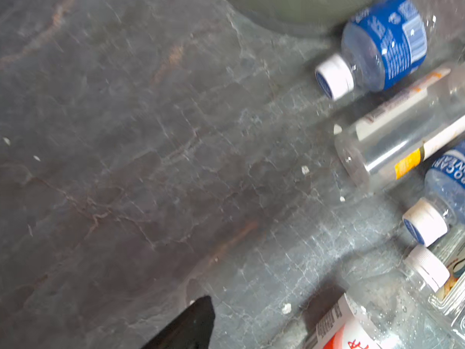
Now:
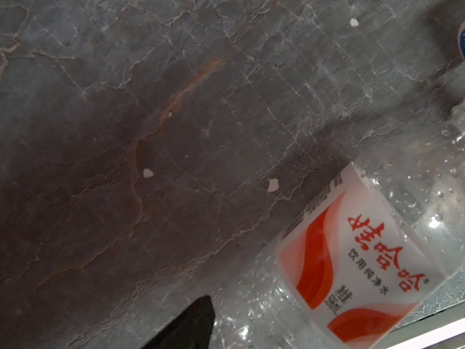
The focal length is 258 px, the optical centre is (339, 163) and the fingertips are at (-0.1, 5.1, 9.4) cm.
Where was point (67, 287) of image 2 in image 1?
out of view
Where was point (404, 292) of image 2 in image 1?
out of view
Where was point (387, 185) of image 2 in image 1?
[369, 317]
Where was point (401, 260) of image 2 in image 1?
out of view
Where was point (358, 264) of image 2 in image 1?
out of view
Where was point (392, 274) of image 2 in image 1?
out of view
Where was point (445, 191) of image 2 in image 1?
[401, 320]
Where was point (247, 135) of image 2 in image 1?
[271, 273]
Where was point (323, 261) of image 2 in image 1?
out of view
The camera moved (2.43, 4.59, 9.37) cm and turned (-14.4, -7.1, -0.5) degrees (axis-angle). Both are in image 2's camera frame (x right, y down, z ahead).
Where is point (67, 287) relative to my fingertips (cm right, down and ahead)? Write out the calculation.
Same point in image 1: out of view, so can't triangulate
Depth by eye: about 17.2 cm
Right of the camera: about -18.3 cm
Down from the camera: about 7.8 cm
Offset = (right, down, depth) - fingertips = (-18.3, 7.8, 17.2) - (-0.1, 5.1, 9.4) = (-18.2, 2.7, 7.8) cm
Would closing now pinch that exact spot? no
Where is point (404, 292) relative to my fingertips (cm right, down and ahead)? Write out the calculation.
Same point in image 1: out of view, so can't triangulate
Depth by eye: about 9.8 cm
Right of the camera: about 2.5 cm
Down from the camera: about 4.6 cm
Offset = (right, down, depth) - fingertips = (2.5, 4.6, 9.8) - (-0.1, 5.1, 9.4) = (2.6, -0.5, 0.4) cm
Would closing now pinch that exact spot? maybe
